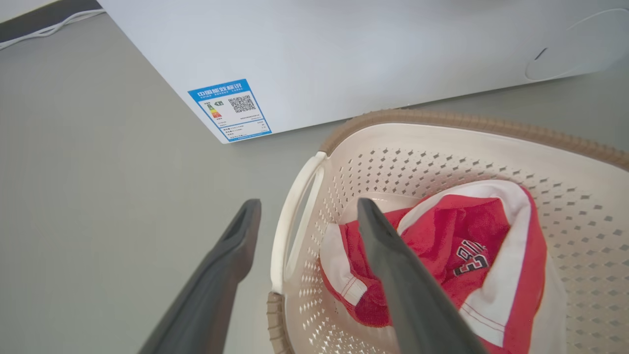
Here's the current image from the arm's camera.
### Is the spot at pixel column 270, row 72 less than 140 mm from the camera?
No

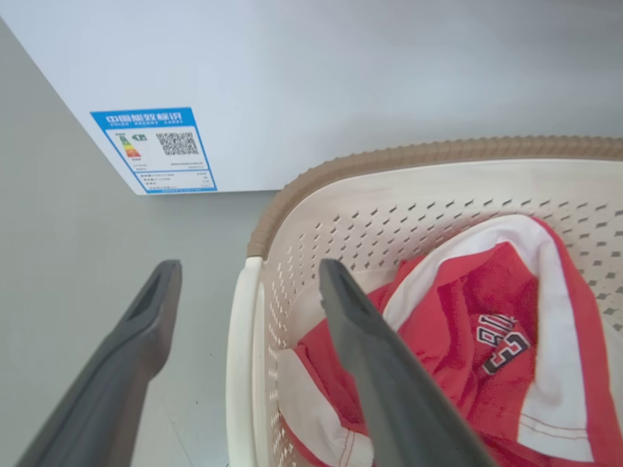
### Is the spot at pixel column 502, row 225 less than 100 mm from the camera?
No

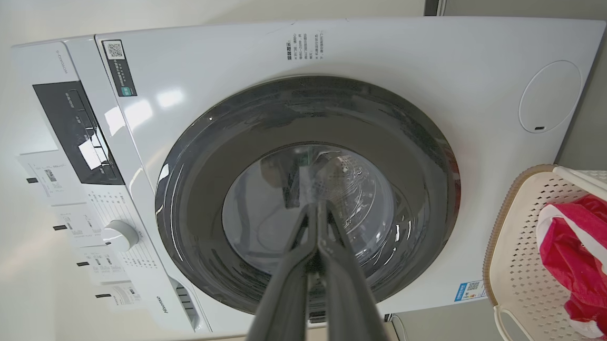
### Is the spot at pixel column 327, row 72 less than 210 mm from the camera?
No

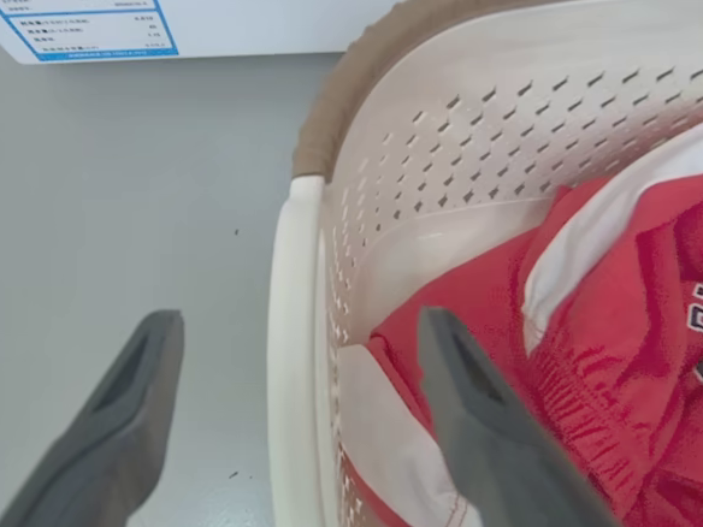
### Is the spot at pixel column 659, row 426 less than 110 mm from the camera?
No

